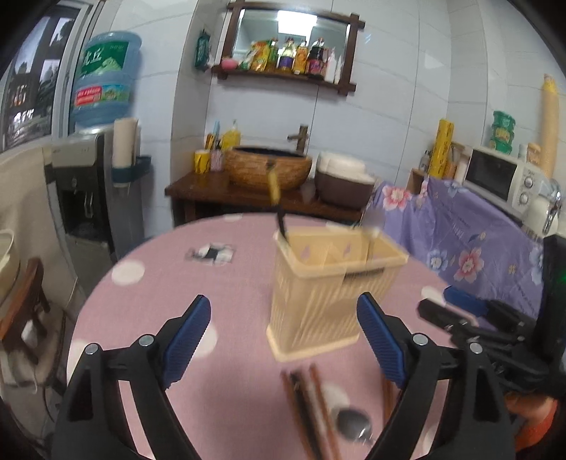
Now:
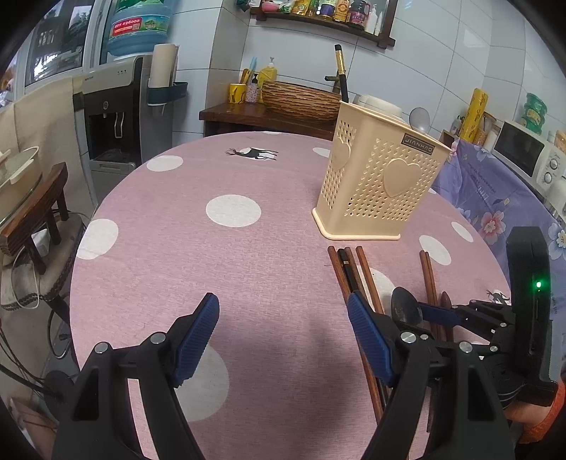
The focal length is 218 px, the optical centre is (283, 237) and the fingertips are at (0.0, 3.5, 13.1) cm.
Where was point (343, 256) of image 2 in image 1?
[297, 376]
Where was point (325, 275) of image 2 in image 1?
[277, 401]
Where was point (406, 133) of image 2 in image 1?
[345, 271]
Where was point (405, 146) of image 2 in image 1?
[347, 282]
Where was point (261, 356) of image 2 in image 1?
out of view
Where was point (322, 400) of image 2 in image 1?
out of view
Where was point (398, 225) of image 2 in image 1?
[355, 328]
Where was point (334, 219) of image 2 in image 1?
[283, 346]
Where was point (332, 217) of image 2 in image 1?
[281, 344]
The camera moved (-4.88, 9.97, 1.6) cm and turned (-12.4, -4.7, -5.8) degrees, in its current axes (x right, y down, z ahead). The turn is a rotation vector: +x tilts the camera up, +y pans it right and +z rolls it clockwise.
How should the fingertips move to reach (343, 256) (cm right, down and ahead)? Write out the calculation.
Match in image 1: (297, 376)
Lens distortion: too large to triangulate
Estimated depth ~ 23.3 cm
Right of the camera ~ 6.6 cm
Down from the camera ~ 2.1 cm
Offset = (right, down, depth) - fingertips = (6.6, 2.1, 23.3) - (0.0, 3.5, 13.1) = (6.6, -1.4, 10.2) cm
If I closed now, would that point be between the fingertips? no
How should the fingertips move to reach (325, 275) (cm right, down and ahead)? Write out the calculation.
Match in image 1: (277, 401)
Lens distortion: too large to triangulate
Estimated depth ~ 21.7 cm
Right of the camera ~ 4.3 cm
Down from the camera ~ 3.9 cm
Offset = (right, down, depth) - fingertips = (4.3, 3.9, 21.7) - (0.0, 3.5, 13.1) = (4.3, 0.4, 8.6) cm
If I closed now, would that point be between the fingertips? no
